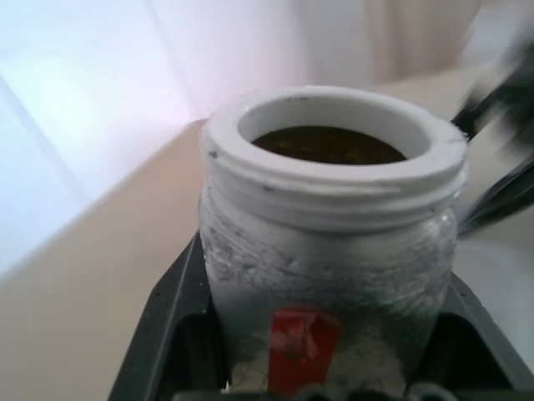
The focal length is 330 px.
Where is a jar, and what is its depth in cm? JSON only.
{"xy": [351, 242], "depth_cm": 5.1}
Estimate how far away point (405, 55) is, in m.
0.900
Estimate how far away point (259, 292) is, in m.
0.055
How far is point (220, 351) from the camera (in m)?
0.064
